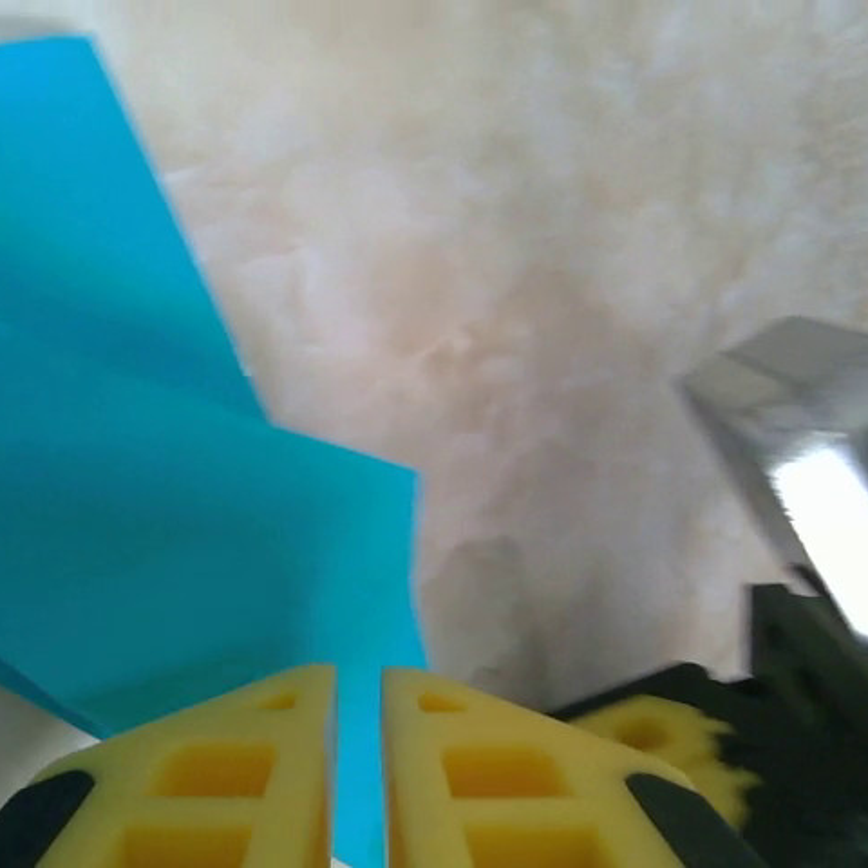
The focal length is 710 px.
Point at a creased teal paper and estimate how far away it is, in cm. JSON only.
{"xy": [147, 547], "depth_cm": 10.2}
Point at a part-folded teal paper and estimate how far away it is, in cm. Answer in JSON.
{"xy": [44, 474], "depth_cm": 9.2}
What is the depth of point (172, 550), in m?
0.104
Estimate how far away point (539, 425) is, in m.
0.163
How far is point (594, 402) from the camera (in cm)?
17.7
